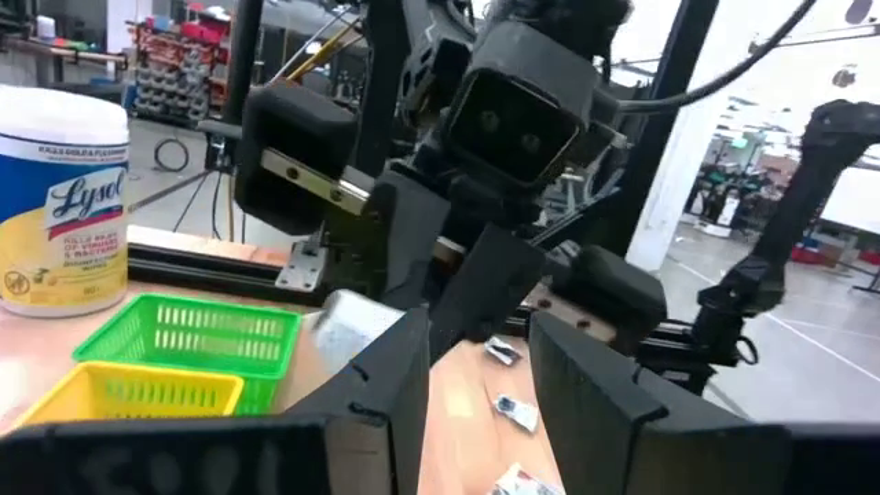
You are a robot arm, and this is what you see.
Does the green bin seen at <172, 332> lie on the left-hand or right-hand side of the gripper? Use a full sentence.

The side of the gripper that the green bin seen at <172, 332> is on is the left.

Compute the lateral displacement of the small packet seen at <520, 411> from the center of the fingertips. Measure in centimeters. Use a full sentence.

Laterally, the small packet seen at <520, 411> lies away from the gripper tips by 7 centimeters to the right.

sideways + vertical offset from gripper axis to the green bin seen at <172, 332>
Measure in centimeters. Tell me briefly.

Shift 28 centimeters to the left and 17 centimeters down.

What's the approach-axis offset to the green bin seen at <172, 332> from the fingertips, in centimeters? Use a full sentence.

Ignoring sideways offset, the green bin seen at <172, 332> is ahead of the fingertips along the approach axis by 28 centimeters.

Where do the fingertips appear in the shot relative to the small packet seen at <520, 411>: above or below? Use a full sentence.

In the shot, the fingertips are above the small packet seen at <520, 411>.

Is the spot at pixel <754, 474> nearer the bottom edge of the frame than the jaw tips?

Yes.

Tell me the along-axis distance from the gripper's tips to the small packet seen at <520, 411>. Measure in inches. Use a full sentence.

The fingertips would come level with the small packet seen at <520, 411> after a forward move of 12 inches.

